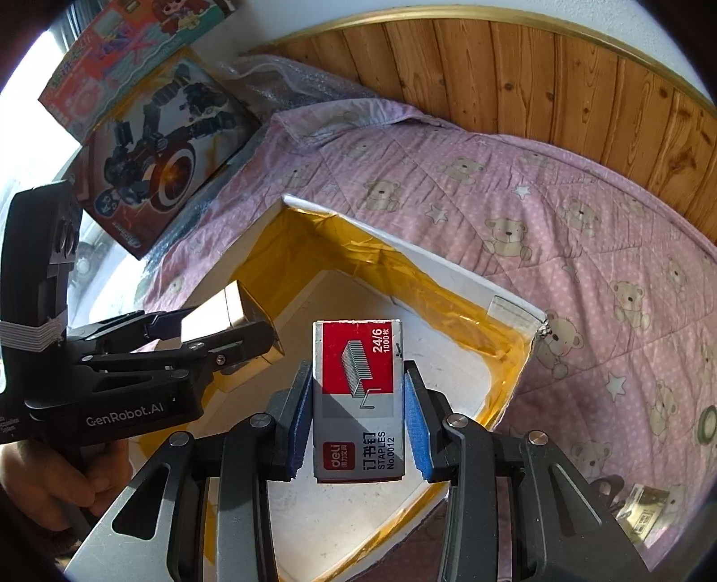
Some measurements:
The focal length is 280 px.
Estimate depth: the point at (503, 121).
0.336 m
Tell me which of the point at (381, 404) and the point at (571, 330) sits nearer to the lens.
the point at (381, 404)
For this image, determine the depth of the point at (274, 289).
0.283 m
